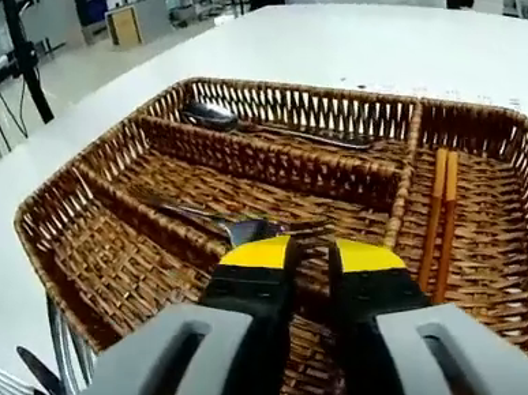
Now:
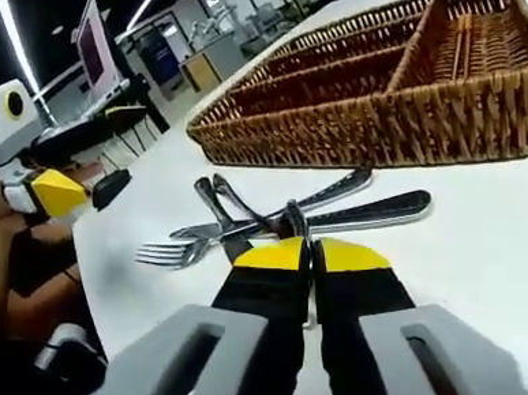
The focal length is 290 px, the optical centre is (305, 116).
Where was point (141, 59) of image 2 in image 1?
out of view
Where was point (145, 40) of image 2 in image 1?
out of view
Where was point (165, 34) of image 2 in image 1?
out of view
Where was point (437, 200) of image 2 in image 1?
out of view
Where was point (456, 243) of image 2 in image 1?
out of view
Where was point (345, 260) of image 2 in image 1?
on the gripper
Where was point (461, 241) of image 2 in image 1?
out of view
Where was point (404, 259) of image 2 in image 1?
out of view
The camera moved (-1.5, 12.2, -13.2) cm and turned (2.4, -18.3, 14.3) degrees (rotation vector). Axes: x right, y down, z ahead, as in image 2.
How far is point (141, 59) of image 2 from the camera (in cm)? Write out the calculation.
In image 1: out of view, so can't triangulate
Depth by eye ≈ 512.5 cm
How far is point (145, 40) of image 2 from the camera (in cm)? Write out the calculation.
In image 1: out of view, so can't triangulate
Depth by eye ≈ 510.8 cm
